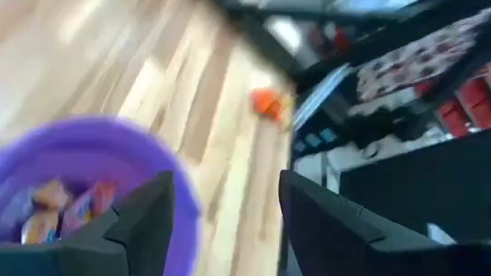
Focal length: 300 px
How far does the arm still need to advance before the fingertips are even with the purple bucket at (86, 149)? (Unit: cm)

13.4 centimetres

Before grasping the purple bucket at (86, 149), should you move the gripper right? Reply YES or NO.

NO

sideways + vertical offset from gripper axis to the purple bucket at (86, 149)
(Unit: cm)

left by 11.0 centimetres; down by 4.3 centimetres

